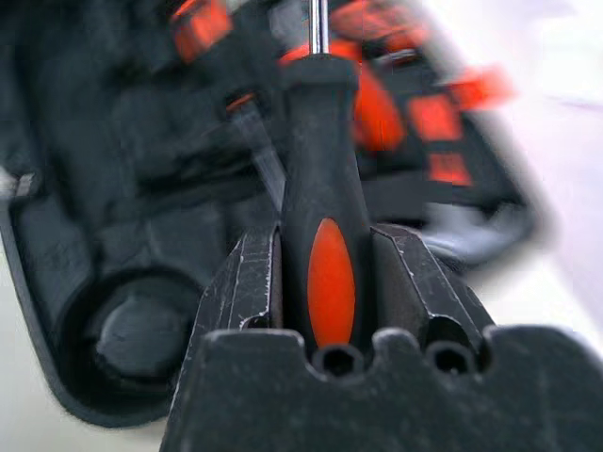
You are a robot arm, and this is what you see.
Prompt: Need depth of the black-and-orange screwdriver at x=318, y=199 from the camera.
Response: The distance from the camera to the black-and-orange screwdriver at x=318, y=199 is 9.1 cm.

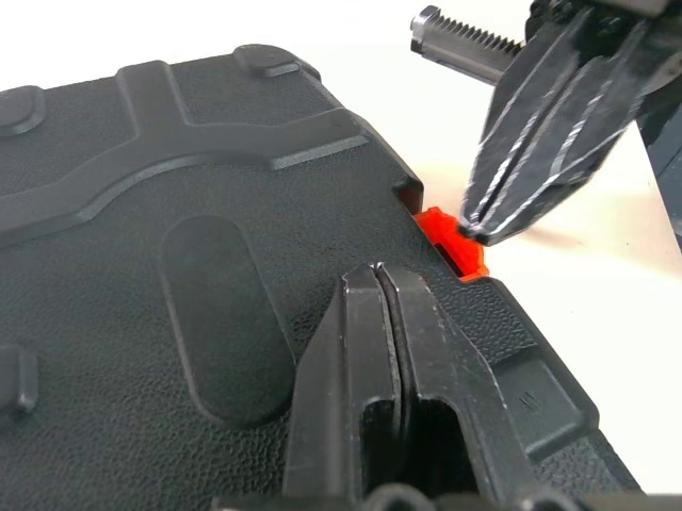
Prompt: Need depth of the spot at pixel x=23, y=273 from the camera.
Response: The distance from the camera to the spot at pixel x=23, y=273 is 10.5 cm.

